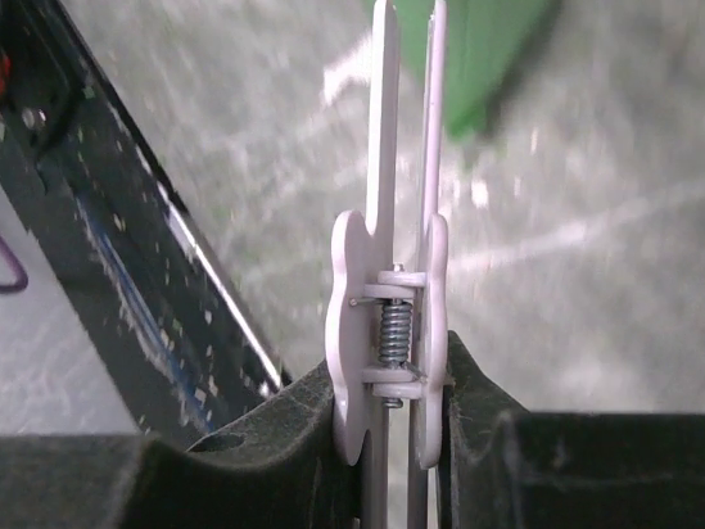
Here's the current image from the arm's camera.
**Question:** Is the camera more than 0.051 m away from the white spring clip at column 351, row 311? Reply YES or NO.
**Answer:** YES

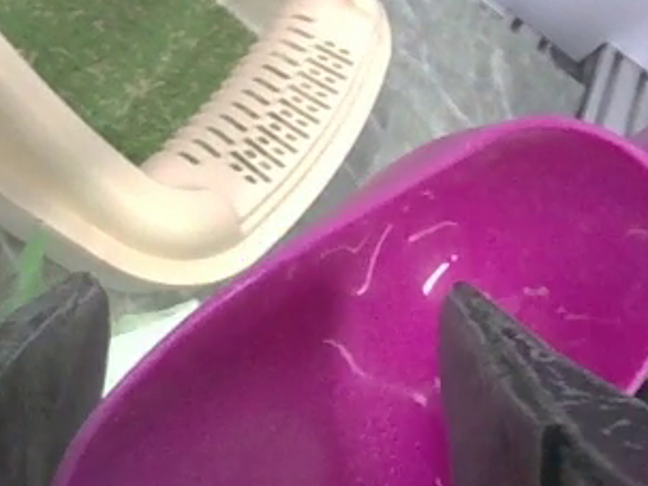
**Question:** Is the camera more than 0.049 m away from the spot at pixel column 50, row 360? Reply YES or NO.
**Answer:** YES

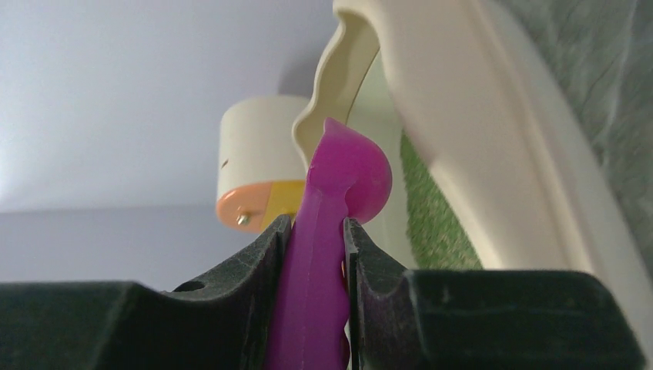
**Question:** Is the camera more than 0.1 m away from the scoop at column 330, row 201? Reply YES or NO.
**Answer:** YES

